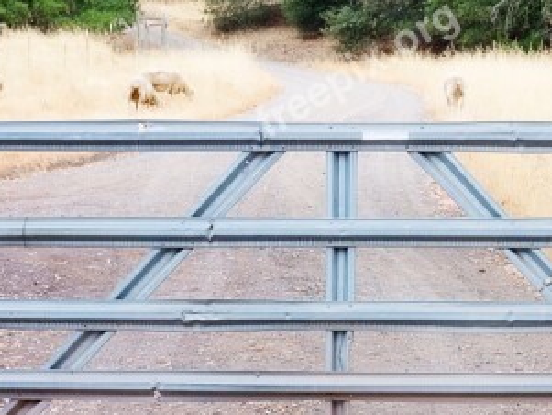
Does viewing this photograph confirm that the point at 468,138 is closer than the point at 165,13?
Yes

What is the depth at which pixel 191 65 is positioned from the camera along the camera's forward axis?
118 feet

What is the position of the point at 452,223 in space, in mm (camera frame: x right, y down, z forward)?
(768, 69, 5853)

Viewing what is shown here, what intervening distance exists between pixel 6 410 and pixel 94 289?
4.63 meters

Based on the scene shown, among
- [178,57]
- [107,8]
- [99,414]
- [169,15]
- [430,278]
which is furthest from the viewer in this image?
[169,15]

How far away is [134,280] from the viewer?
5998 millimetres

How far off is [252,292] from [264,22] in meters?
59.9

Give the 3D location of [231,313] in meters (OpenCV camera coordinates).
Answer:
(-0.19, 0.46, 5.99)

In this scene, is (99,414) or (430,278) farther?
(430,278)

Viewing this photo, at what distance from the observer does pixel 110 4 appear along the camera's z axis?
6185 centimetres

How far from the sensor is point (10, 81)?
30.7 m

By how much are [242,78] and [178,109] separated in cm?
724

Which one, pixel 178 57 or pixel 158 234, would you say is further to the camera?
pixel 178 57

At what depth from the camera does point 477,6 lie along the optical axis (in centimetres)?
5176

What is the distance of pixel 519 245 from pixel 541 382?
61 centimetres

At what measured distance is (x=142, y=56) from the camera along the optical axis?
4021 cm

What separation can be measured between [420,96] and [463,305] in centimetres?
2679

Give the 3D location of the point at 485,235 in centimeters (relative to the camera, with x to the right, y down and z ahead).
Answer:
(90, 12, 580)

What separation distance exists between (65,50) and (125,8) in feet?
80.4

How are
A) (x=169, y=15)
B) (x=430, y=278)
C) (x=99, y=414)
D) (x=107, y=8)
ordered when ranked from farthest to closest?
(x=169, y=15)
(x=107, y=8)
(x=430, y=278)
(x=99, y=414)

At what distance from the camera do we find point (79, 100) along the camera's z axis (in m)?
27.3

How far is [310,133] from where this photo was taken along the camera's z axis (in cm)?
585

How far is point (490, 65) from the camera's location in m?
35.1
